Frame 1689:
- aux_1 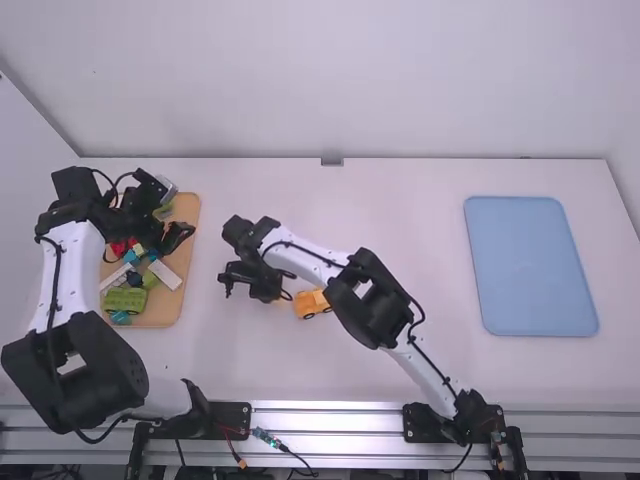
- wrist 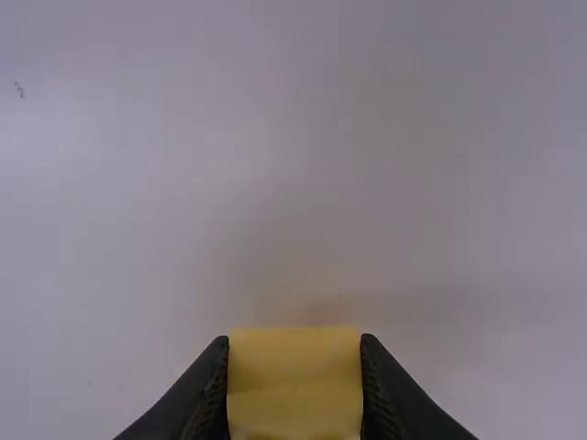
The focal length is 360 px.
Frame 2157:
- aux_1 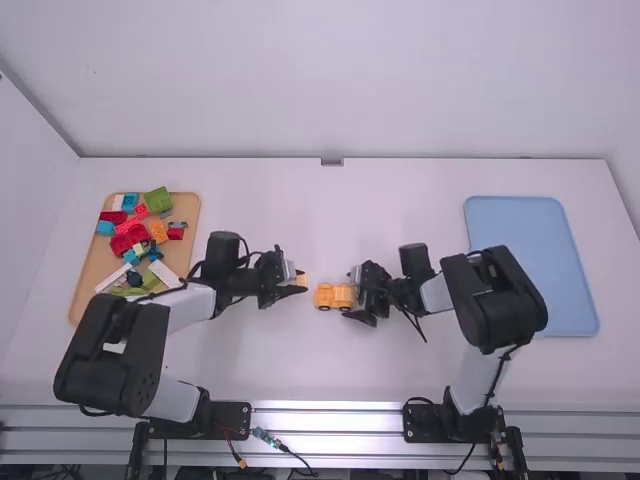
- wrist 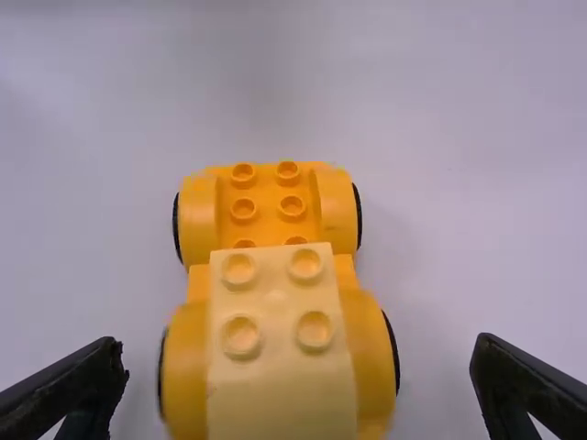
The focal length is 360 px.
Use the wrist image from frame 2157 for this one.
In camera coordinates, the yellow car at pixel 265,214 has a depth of 12.4 cm.
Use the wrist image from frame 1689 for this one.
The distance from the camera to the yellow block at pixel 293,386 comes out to 8.2 cm.
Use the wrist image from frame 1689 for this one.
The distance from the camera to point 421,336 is 11.0 cm.
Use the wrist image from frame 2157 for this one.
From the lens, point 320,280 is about 9.0 cm away.
